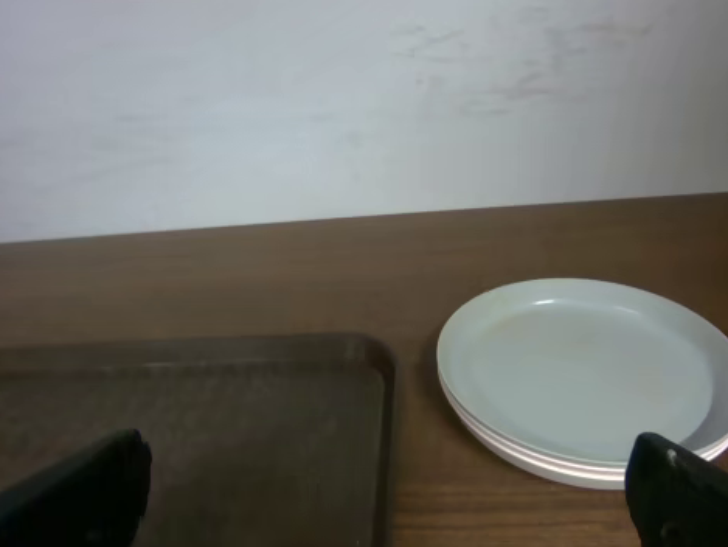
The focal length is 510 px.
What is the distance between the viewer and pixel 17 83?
0.59m

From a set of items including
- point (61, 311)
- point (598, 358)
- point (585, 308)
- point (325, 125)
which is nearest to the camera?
point (598, 358)

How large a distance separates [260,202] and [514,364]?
1.319 ft

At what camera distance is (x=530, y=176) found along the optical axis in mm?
590

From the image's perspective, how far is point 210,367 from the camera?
40.1 cm

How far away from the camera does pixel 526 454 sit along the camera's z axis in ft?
0.88

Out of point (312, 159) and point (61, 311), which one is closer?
point (61, 311)

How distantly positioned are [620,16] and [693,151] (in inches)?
7.02

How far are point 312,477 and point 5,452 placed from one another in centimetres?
21.8

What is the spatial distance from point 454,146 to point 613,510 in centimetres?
42.3

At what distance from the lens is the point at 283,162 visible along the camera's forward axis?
60.9cm

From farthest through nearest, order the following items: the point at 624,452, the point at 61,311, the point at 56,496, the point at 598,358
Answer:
the point at 61,311, the point at 598,358, the point at 624,452, the point at 56,496

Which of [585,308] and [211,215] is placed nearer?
[585,308]

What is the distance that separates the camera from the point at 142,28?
21.52 inches

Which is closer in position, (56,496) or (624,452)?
(56,496)

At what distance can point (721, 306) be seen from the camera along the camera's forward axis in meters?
0.39

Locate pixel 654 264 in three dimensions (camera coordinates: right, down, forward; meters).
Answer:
(0.271, -0.008, 0.456)

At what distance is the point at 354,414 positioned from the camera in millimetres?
337

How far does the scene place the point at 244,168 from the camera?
61.7 centimetres

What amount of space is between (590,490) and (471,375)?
0.10 meters

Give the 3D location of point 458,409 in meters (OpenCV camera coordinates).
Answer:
(0.057, 0.082, 0.301)

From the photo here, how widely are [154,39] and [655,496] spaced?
0.62m

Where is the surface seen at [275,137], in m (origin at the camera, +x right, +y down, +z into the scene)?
(-0.103, -0.159, 0.594)
